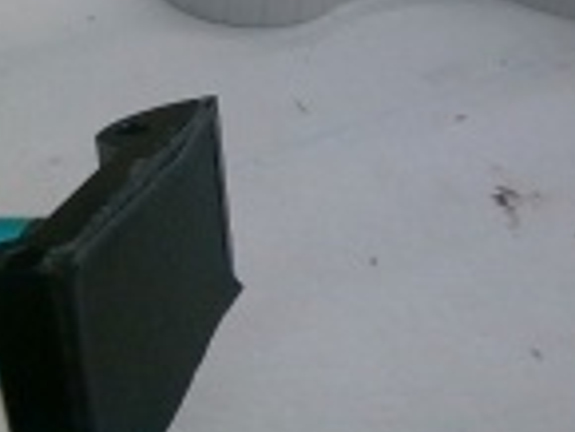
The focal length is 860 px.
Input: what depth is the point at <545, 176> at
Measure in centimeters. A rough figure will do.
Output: 21 cm.
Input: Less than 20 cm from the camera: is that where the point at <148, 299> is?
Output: Yes.
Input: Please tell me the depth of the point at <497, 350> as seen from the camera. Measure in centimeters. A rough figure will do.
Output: 18 cm.
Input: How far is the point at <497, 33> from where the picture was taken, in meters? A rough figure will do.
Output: 0.26 m.
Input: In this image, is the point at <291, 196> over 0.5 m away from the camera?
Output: No.
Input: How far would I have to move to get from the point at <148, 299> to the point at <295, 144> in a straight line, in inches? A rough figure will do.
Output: 5 in.
